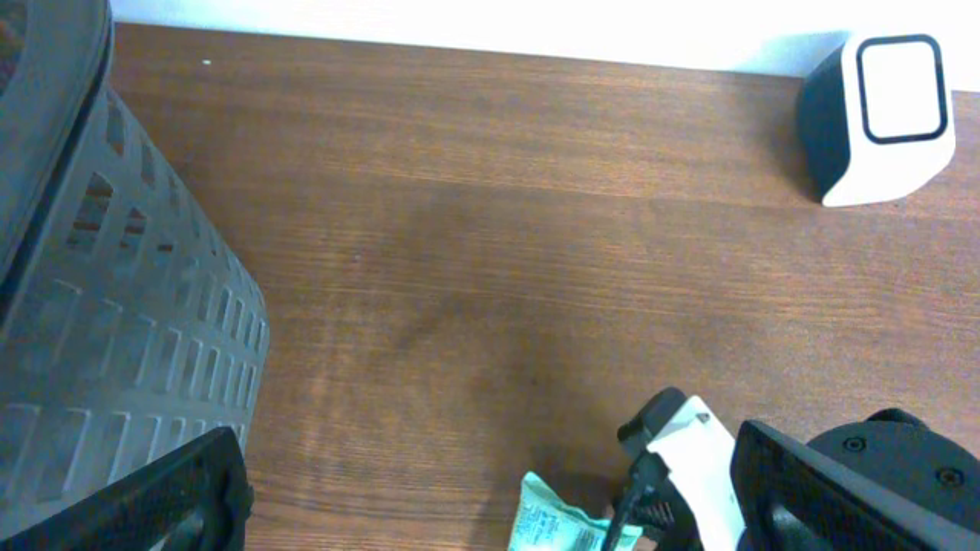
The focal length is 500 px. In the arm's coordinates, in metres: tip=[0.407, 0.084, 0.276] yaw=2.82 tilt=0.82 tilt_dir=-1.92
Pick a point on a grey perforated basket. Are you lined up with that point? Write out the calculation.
Grey perforated basket: at (133, 329)
Where the gripper would land if lowered straight down: (476, 460)
Offset right in the picture ≈ -0.138 m
Offset up in the picture ≈ 0.046 m
Picture right, in the arm's axes = (cos(yaw), sin(yaw)) = (cos(2.82), sin(2.82)) = (-0.949, 0.316)
Picture up, in the arm's axes = (-sin(yaw), cos(yaw)) = (-0.316, -0.949)
Move = offset right × picture right + offset up × picture up = -0.138 × (-0.949, 0.316) + 0.046 × (-0.316, -0.949) = (0.116, -0.087) m
Target = tip + move = (0.407, 0.084) + (0.116, -0.087) = (0.523, -0.003) m
Distance to move = √(0.116² + (-0.087)²) = 0.145 m
Lined up (within 0.02 m)? 0.145 ≥ 0.02, so no
